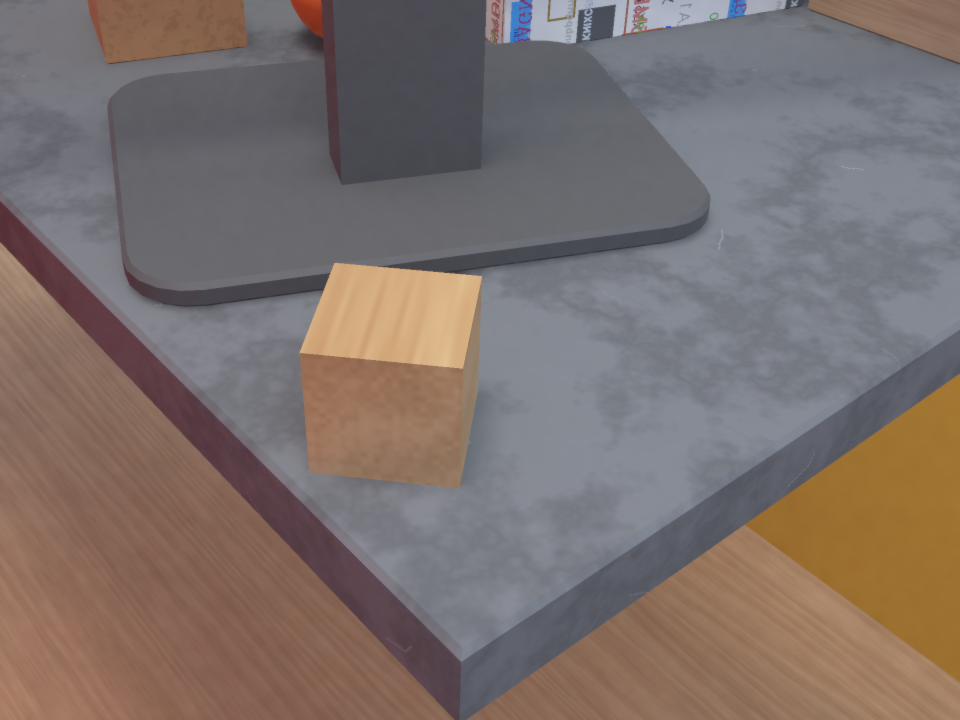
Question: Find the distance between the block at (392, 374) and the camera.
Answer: 0.314 m

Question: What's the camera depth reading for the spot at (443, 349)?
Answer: 0.316 m

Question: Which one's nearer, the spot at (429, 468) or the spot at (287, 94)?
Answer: the spot at (429, 468)

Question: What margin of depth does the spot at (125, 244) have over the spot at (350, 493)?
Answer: 0.079 m

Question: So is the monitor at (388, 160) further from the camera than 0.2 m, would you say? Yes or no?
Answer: yes

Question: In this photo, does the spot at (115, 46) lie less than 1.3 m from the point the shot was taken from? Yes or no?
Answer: yes

